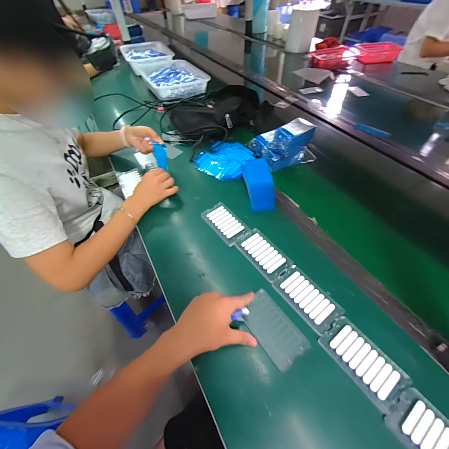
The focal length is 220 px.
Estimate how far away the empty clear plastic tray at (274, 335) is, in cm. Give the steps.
Edges: (255, 293), (306, 351)
Physical span ≈ 13.9 cm
Apparent span = √((306 - 255)² + (351 - 293)²) = 77 px
Depth = focal length × physical span / apparent span = 220 × 13.9 / 77 = 39.7 cm
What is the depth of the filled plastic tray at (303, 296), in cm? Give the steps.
Edges: (279, 275), (330, 326)
Physical span ≈ 13.8 cm
Apparent span = √((330 - 279)² + (326 - 275)²) = 72 px
Depth = focal length × physical span / apparent span = 220 × 13.8 / 72 = 42.2 cm
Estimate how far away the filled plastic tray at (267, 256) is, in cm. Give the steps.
Edges: (245, 234), (281, 272)
Physical span ≈ 11.8 cm
Apparent span = √((281 - 245)² + (272 - 234)²) = 52 px
Depth = focal length × physical span / apparent span = 220 × 11.8 / 52 = 49.9 cm
